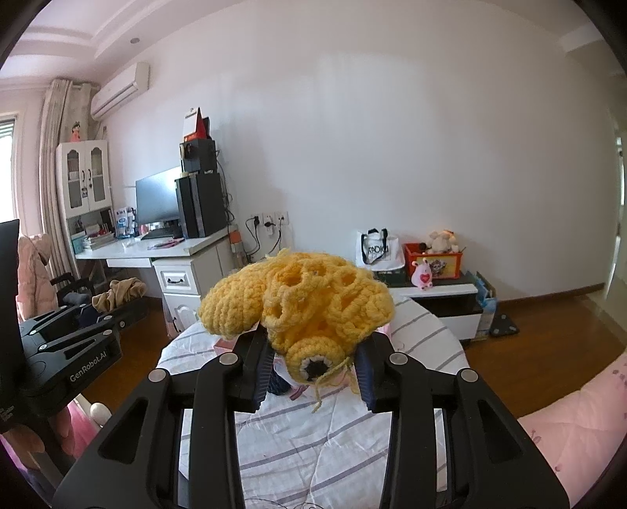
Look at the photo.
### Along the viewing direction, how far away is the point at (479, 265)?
Estimated at 1.45 meters.

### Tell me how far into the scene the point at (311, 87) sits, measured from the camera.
Its depth is about 1.30 meters.

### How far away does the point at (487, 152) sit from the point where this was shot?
About 1.20 meters.

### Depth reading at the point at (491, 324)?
It's about 1.34 meters away.

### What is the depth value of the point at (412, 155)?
1.33 meters, roughly.

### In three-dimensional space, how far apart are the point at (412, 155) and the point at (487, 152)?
I'd say 0.57 meters.

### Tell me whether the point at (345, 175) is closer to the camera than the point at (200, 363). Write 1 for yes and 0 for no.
0

